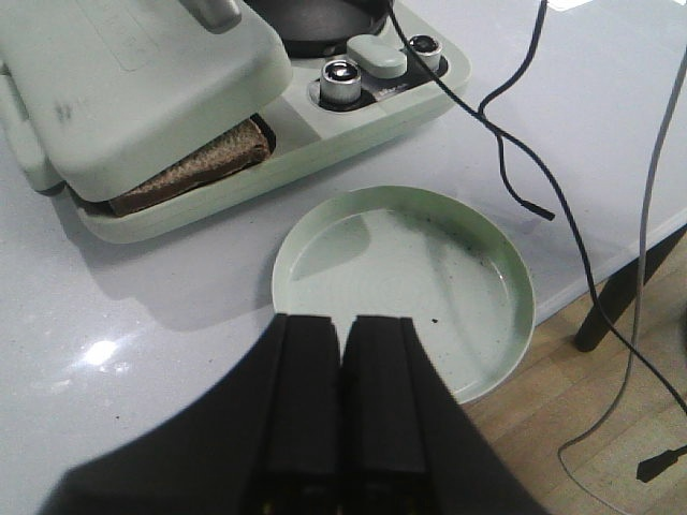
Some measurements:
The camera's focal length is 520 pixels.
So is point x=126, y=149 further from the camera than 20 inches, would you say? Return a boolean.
false
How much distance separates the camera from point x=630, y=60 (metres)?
0.582 metres
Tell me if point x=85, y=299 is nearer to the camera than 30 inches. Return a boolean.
true
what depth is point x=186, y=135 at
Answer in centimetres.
33.2 centimetres
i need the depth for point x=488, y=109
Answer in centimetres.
52.1 centimetres
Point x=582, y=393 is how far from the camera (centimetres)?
117.0 centimetres
